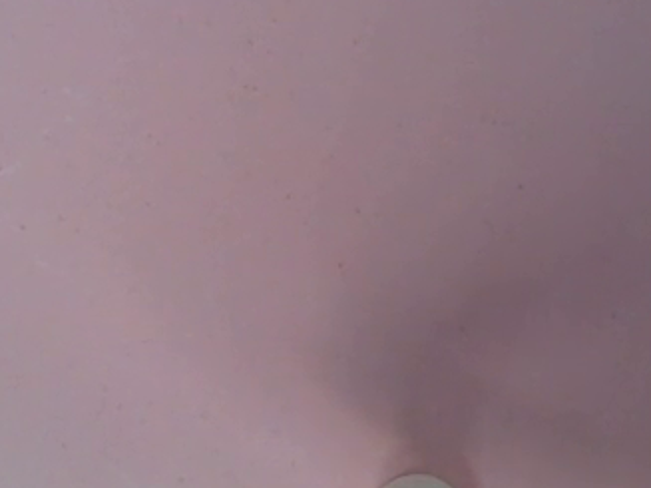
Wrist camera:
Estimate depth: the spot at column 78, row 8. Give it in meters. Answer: Roughly 0.135 m.
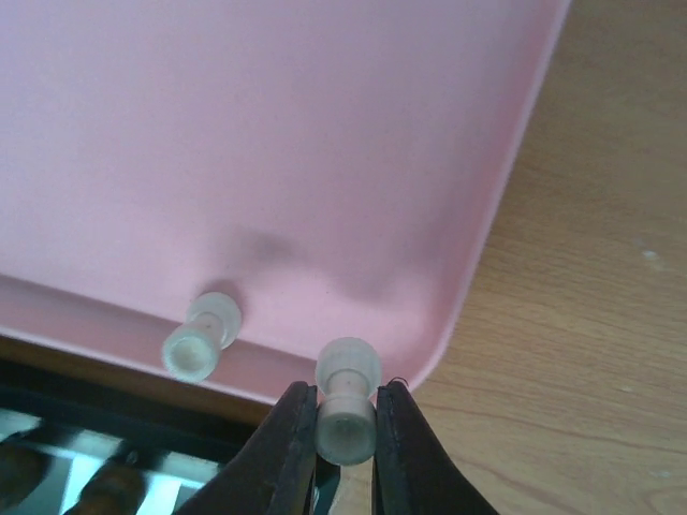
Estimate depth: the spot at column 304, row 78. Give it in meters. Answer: Roughly 0.122 m.
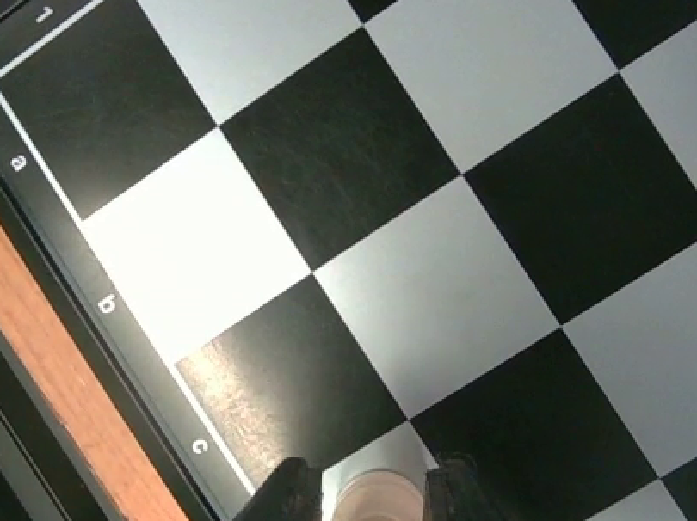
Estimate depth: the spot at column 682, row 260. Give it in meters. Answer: Roughly 0.112 m.
